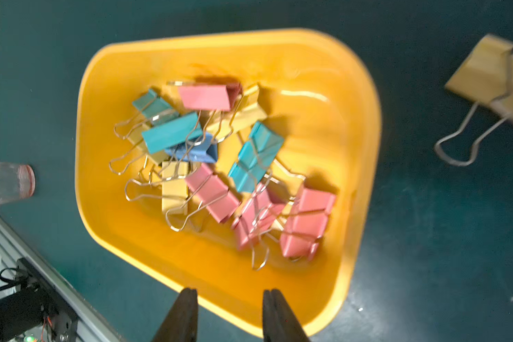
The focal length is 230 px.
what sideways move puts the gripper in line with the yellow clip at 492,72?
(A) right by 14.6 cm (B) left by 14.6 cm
A
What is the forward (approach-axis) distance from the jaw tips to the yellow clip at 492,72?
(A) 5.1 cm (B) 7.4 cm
B
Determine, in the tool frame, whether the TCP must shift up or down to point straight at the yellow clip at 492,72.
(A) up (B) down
A
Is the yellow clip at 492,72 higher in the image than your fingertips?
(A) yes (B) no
A
